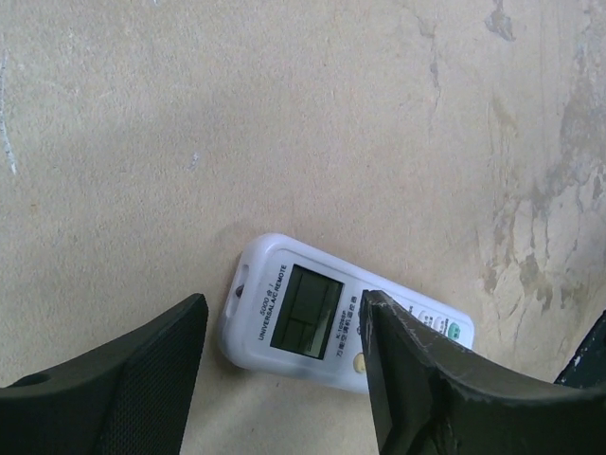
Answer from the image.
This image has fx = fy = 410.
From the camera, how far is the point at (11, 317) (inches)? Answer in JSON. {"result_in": 4.8}
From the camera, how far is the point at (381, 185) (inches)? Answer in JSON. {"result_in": 8.0}
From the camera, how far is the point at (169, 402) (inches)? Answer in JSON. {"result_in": 4.3}
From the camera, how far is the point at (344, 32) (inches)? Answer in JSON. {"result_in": 7.7}
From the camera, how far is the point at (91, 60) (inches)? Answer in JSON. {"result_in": 5.4}
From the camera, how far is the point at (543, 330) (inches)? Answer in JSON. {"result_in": 11.1}
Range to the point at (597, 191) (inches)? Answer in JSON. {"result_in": 13.2}
